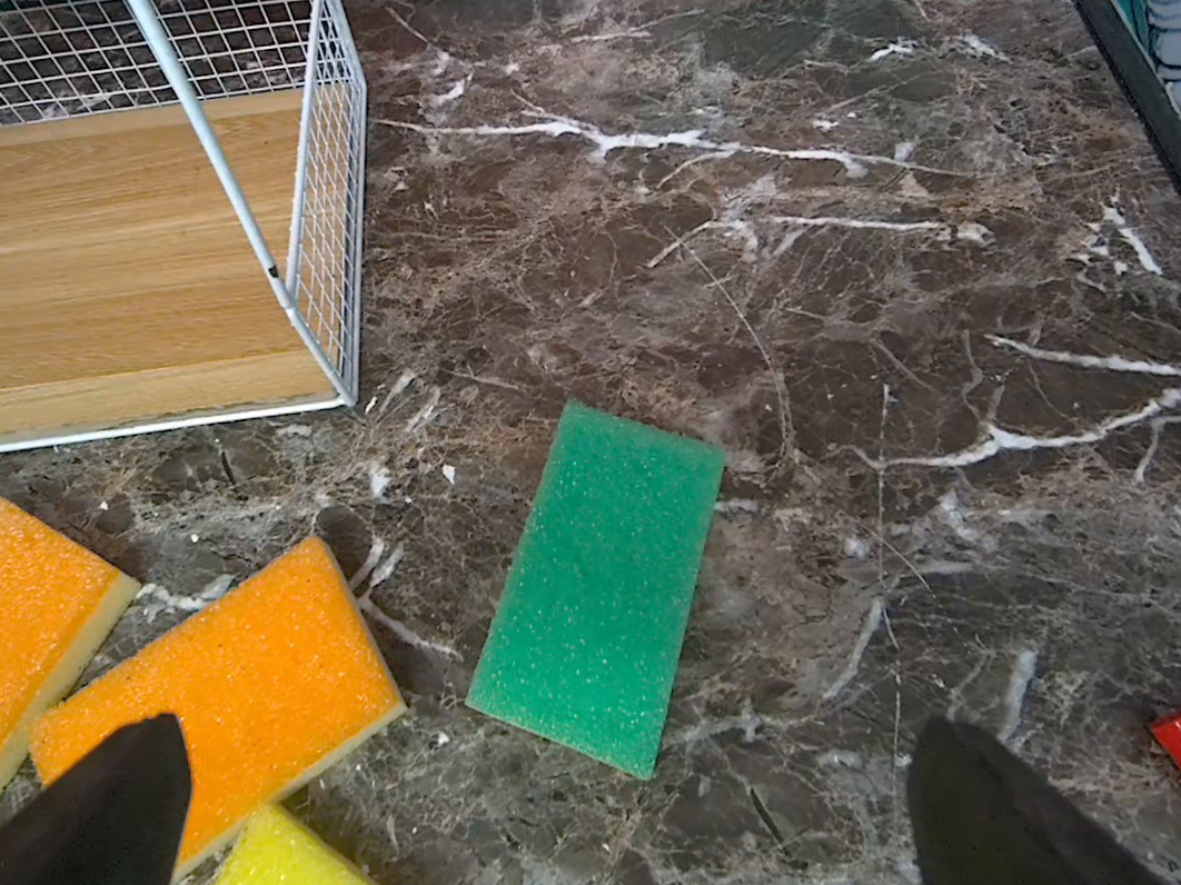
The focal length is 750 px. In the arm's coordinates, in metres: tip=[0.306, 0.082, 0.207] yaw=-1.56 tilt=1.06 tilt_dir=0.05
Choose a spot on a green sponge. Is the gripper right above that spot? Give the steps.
Green sponge: pixel (598, 588)
Where the gripper would land: (580, 832)
Offset right in the picture ≈ 0.010 m
Offset up in the picture ≈ 0.072 m
Picture right, in the arm's axes = (cos(yaw), sin(yaw)) = (cos(-1.56), sin(-1.56)) = (0.011, -1.000)
Picture up, in the arm's axes = (-sin(yaw), cos(yaw)) = (1.000, 0.011)
Move = offset right * picture right + offset up * picture up = 0.010 * (0.011, -1.000) + 0.072 * (1.000, 0.011) = (0.072, -0.009) m
Goal = tip + move = (0.306, 0.082) + (0.072, -0.009) = (0.378, 0.073) m
Distance to move = sqrt(0.072^2 + (-0.009)^2) = 0.073 m
Lined up (within 0.02 m)? 0.073 >= 0.02, so no
